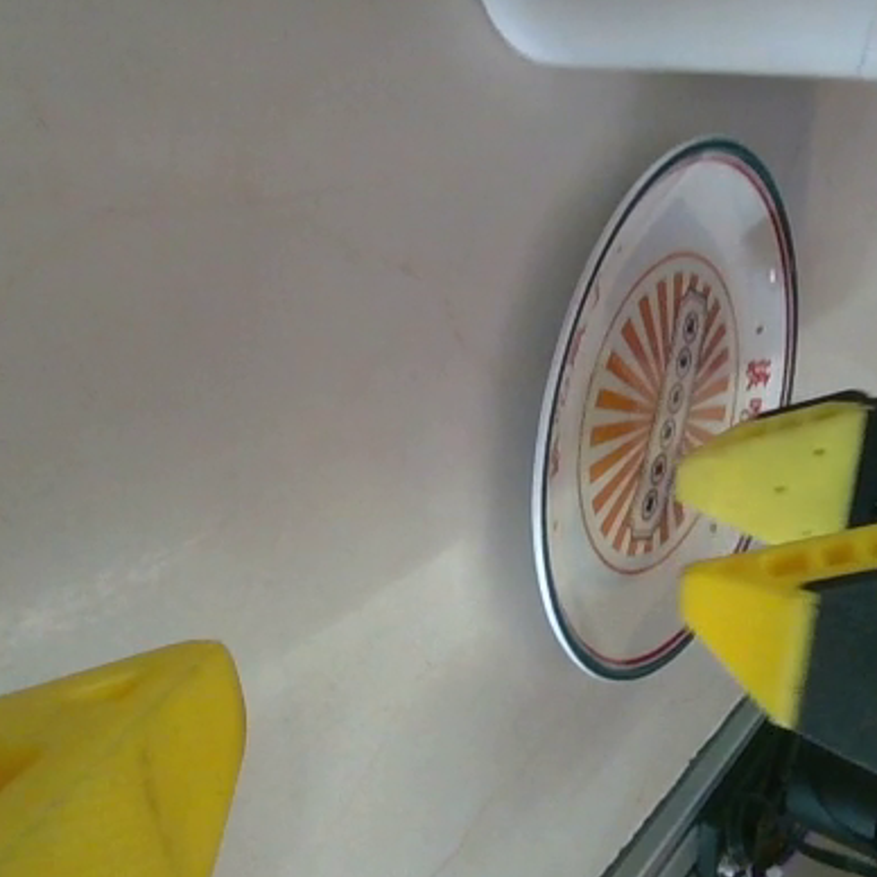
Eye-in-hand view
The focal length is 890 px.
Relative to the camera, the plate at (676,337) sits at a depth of 0.312 m.
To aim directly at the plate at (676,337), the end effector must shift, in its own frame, down.
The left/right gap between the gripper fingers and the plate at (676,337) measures 0.041 m to the right.
